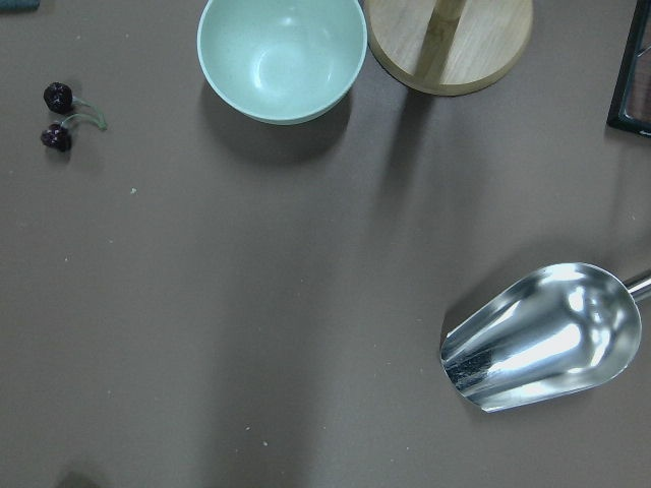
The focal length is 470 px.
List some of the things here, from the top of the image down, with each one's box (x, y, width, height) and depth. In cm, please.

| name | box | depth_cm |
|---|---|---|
| light green bowl | [197, 0, 170, 124] | 41.7 |
| wooden paper towel holder | [364, 0, 169, 96] | 41.3 |
| metal scoop | [440, 263, 211, 149] | 37.5 |

